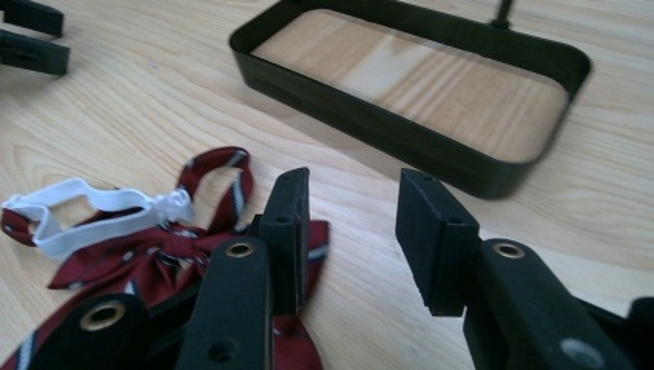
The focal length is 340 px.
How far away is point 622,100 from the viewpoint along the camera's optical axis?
0.195 metres

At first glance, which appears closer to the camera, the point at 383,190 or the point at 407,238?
the point at 407,238

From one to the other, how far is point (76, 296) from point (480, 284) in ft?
0.571

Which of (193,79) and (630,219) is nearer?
(630,219)

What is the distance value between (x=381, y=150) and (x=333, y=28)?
118 millimetres

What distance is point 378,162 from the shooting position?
18.7 cm

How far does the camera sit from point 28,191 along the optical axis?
0.201 m

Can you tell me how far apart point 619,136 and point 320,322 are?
0.186 m

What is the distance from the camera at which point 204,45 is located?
0.275 m

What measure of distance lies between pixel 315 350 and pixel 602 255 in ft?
0.430

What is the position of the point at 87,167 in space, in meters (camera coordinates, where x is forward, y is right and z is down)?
(0.208, -0.150, -0.011)

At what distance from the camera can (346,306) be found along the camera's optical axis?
146mm

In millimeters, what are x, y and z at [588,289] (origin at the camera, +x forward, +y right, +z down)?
(139, 109, 44)

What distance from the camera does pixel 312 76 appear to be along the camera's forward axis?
22.1 cm

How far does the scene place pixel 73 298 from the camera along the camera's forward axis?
0.509 feet

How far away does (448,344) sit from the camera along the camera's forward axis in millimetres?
133

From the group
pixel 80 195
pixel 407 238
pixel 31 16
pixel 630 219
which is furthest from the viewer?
pixel 31 16

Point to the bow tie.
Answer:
[147,258]
